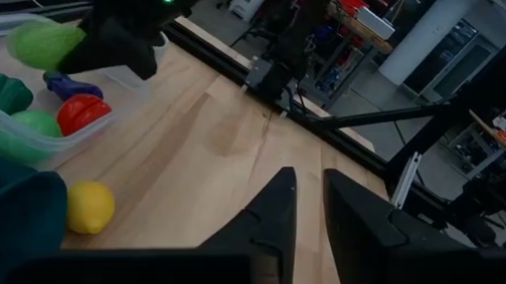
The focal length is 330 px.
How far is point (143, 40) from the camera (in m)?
0.297
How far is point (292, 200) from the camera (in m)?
0.080
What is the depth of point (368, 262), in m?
0.067
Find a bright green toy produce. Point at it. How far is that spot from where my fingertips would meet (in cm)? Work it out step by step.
Where the fingertips would meet: at (311, 186), depth: about 11.0 cm
Bright green toy produce: at (42, 40), depth: about 31.8 cm
Ahead = object depth - fingertip depth = 31.8 - 11.0 = 20.8 cm
Right of the fingertips: about -24.6 cm
Down from the fingertips: about -10.7 cm
Distance = sqrt(ahead^2 + right^2 + down^2) = sqrt(20.8^2 + (-24.6)^2 + (-10.7)^2) = 33.9 cm
